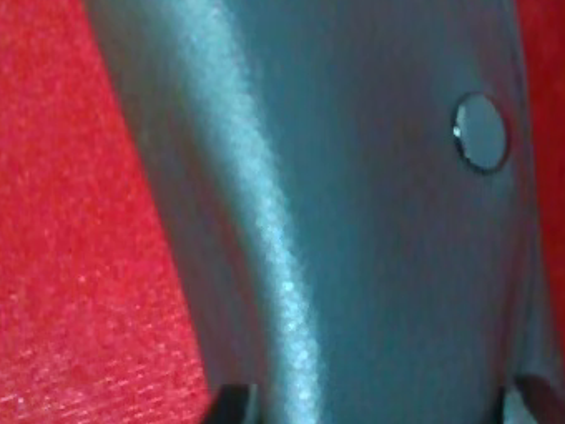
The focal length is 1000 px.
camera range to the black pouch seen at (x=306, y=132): 105 mm
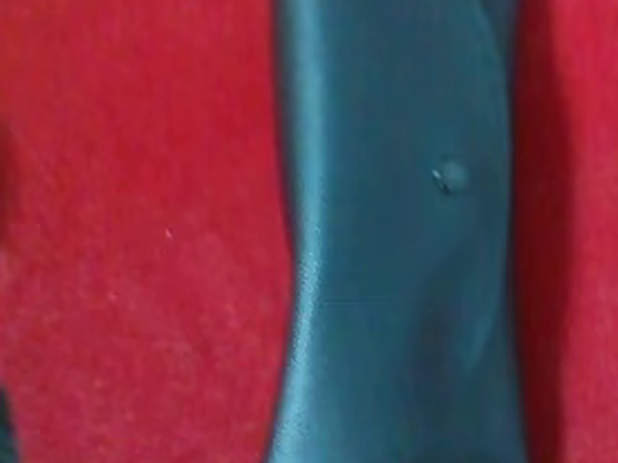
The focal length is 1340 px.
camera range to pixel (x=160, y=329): 374 mm
